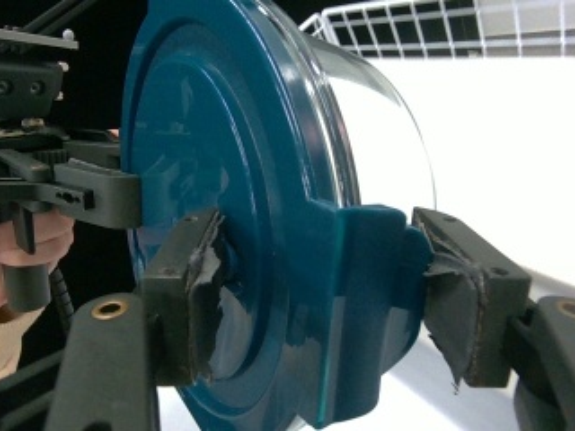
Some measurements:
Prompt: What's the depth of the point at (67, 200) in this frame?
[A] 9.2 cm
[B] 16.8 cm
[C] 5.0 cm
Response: B

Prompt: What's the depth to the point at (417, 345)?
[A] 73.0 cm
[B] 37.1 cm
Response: B

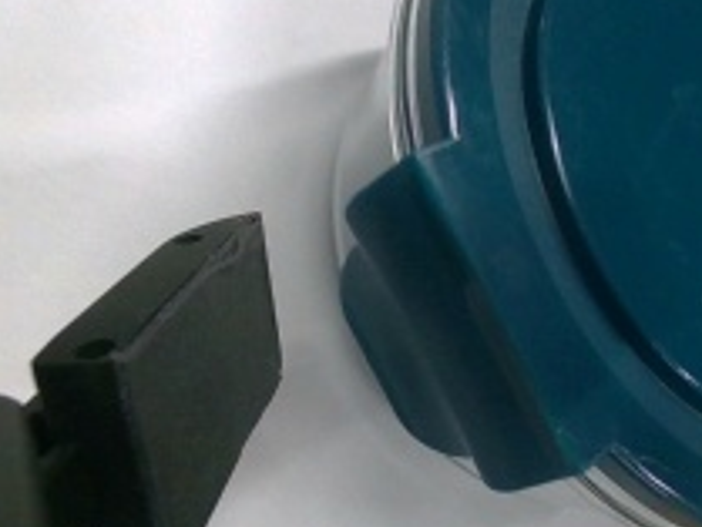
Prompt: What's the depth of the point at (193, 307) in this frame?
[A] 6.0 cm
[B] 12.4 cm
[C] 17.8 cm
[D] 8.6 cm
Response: D

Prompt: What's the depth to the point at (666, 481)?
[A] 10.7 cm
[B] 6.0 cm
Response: A

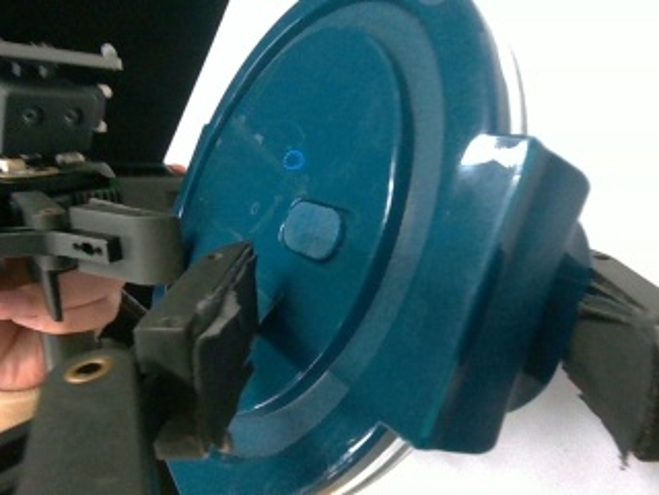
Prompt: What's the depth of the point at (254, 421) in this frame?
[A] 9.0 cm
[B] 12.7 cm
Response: A

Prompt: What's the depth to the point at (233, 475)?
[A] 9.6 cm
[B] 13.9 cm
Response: A

